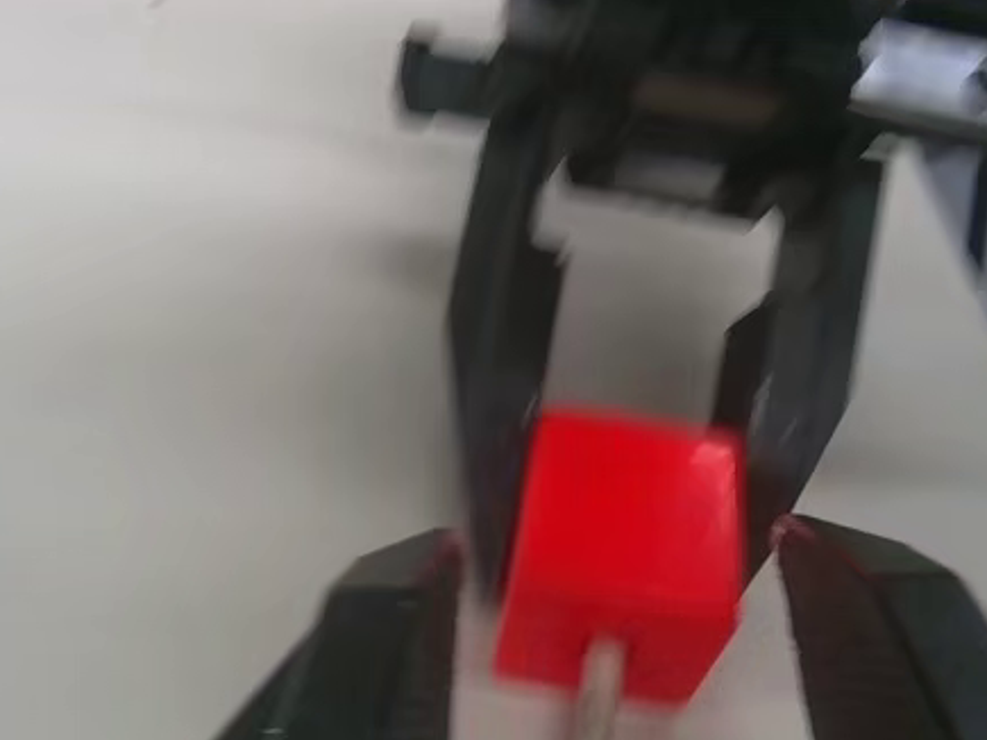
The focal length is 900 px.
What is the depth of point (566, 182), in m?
0.150
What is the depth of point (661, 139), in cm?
13.5
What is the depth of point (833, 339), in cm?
12.8
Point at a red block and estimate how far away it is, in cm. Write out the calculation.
Location: (629, 550)
Edges: (515, 538), (741, 575)
Span in the image = √((741 − 515)² + (575 − 538)²) = 229 px
Physical span ≈ 2.9 cm
Depth = focal length × physical span ÷ span in the image = 900 × 2.9 ÷ 229 = 11.4 cm
